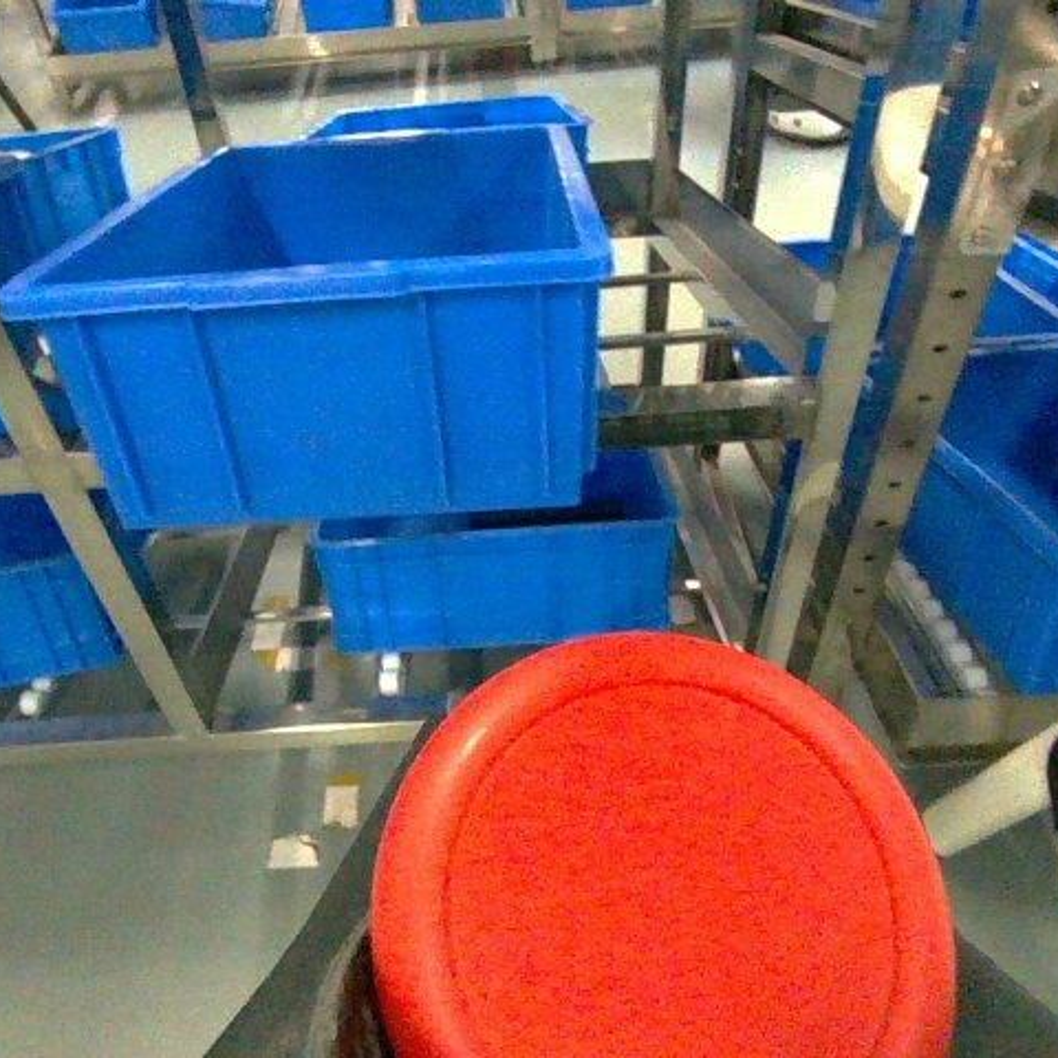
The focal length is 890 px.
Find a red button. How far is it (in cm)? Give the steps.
Location: (662, 847)
Edges: (382, 844), (929, 844)
Size in pixels = 929 - 382 = 547 px
Real size ≈ 4.1 cm
Depth = focal length * real size / size in pixels = 890 * 4.1 / 547 = 6.7 cm
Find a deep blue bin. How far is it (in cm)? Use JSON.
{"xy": [329, 329], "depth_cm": 51.5}
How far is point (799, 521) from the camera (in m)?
0.817
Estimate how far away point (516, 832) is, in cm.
6.4
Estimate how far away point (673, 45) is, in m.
1.183
